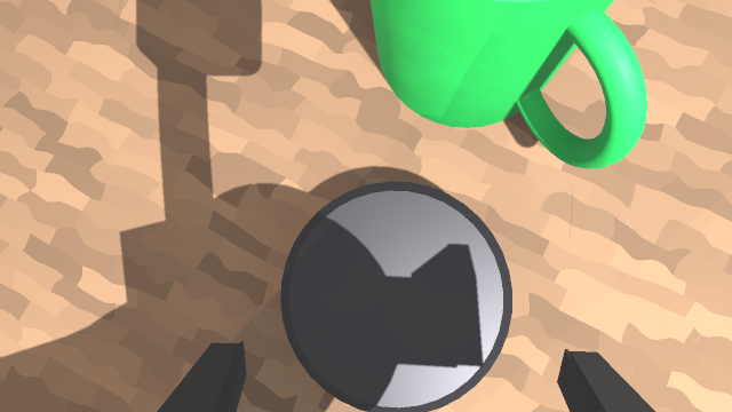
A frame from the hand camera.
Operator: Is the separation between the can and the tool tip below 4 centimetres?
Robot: No.
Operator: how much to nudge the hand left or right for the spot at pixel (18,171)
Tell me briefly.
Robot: Close to 16.7 centimetres to the left.
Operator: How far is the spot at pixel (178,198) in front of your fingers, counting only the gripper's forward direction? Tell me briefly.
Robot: 12.5 centimetres forward.
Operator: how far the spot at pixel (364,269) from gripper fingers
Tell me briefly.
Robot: approx 7.8 centimetres
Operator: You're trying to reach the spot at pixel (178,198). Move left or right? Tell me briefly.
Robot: The answer is left.
